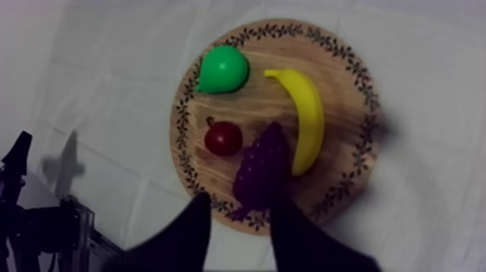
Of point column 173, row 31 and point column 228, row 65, point column 173, row 31 is lower.
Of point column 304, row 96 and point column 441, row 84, point column 304, row 96 is higher.
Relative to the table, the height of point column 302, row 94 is 37 millimeters.
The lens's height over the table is 367 millimeters.
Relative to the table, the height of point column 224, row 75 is 46 millimeters.
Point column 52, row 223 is 87 millimeters above the table.
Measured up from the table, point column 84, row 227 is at 16 millimeters.
